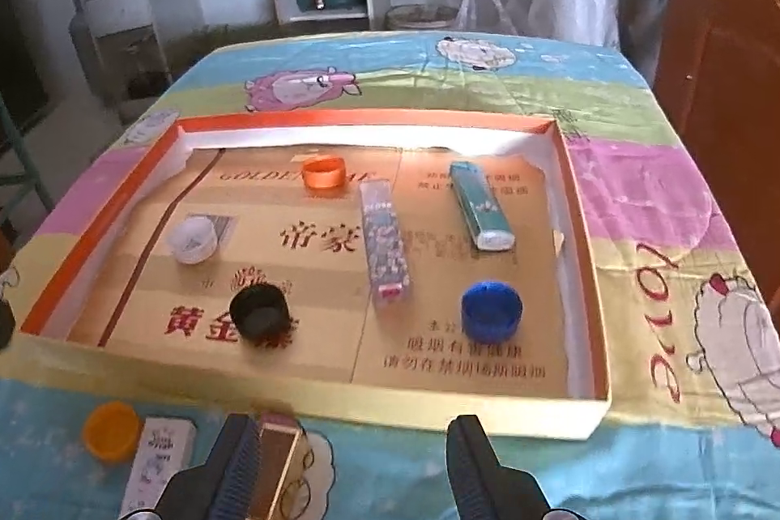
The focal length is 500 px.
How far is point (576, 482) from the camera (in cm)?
18.6
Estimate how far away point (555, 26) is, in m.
1.180
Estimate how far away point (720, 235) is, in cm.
27.8
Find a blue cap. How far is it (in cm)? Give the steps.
Position in the image: (489, 307)
Opposite edges: (462, 312), (522, 312)
Apparent size = 522 - 462 = 60 px
Real size ≈ 3.0 cm
Depth = focal length × real size / apparent size = 500 × 3.0 / 60 = 25.0 cm
